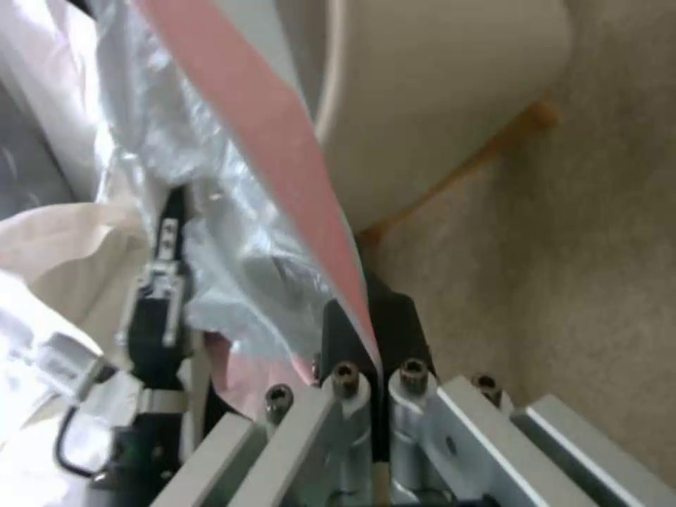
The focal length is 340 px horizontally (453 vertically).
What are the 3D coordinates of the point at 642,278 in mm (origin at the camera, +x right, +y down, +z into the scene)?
(351, 21, 394)

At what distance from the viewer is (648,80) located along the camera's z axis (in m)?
0.425

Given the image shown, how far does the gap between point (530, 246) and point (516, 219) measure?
1.58 inches

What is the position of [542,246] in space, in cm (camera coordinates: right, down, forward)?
(29.0, -0.8, 48.8)

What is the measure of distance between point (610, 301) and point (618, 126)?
0.172 m

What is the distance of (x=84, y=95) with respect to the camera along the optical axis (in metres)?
0.611

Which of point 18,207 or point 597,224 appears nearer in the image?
point 597,224

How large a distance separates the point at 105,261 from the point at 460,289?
523 mm

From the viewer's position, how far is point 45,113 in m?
0.603

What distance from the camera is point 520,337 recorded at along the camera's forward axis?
0.491m

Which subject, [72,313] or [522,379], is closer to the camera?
[72,313]

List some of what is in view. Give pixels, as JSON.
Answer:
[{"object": "trash can", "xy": [436, 91]}]

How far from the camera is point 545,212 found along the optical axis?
49.1 cm

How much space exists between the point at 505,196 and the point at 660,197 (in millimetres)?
187

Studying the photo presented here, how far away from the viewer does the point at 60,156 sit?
0.629 m

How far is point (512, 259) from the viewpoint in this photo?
1.706 feet

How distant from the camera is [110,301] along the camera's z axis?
42.5 centimetres

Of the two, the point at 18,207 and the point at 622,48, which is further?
the point at 18,207
